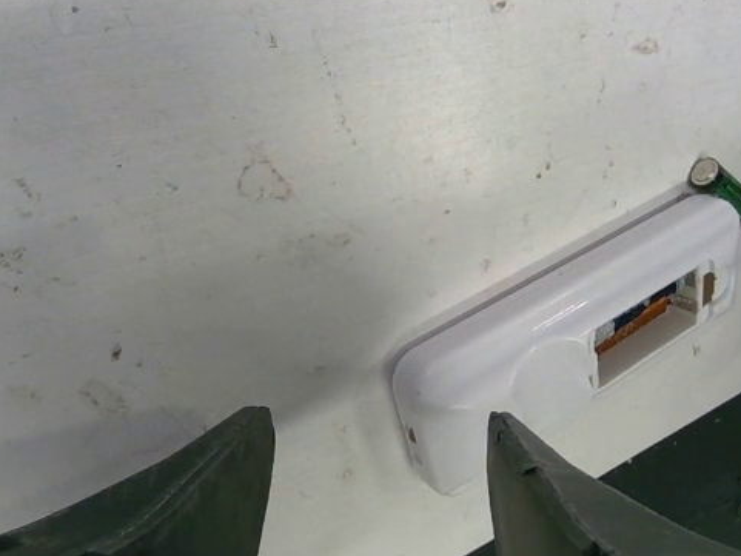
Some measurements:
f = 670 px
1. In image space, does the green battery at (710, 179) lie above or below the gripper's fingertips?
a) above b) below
a
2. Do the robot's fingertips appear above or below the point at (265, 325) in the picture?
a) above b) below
b
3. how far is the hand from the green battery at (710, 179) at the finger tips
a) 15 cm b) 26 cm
a
